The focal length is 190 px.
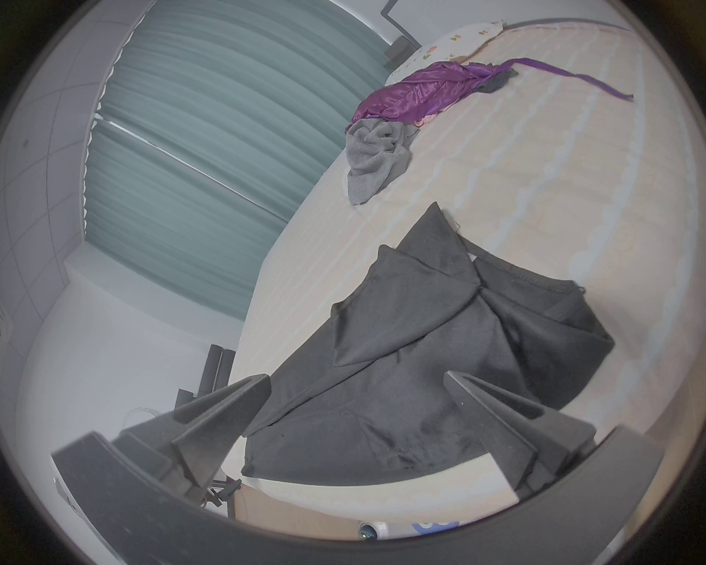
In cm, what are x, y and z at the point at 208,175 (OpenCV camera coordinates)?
(-121.0, -89.9, 122.3)

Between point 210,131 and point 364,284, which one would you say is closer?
point 364,284

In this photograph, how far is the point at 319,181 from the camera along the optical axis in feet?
3.709

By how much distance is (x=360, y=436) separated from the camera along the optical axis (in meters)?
0.158

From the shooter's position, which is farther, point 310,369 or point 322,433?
point 310,369

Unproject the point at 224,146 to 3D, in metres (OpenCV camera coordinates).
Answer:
(-1.012, -1.071, 1.116)

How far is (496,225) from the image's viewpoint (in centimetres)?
15.2

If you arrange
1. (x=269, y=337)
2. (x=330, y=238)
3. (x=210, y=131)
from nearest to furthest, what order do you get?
(x=330, y=238)
(x=269, y=337)
(x=210, y=131)

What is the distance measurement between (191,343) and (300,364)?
2447 millimetres

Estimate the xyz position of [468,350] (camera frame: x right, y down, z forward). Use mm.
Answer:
(85, 49, 123)

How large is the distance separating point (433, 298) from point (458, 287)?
26 mm

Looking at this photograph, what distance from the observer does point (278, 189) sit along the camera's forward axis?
1.443 metres

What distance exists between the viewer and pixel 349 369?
0.689 feet

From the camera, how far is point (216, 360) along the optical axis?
1875 millimetres

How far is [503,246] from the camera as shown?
0.141 meters

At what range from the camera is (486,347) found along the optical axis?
0.373ft

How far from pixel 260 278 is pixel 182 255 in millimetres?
1173

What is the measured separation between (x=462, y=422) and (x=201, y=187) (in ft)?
6.626

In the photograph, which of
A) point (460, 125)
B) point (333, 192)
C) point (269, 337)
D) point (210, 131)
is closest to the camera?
point (460, 125)

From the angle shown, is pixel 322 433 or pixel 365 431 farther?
pixel 322 433

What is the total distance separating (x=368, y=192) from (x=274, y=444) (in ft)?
1.690

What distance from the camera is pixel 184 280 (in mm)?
1739

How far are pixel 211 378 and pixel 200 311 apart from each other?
0.837 m
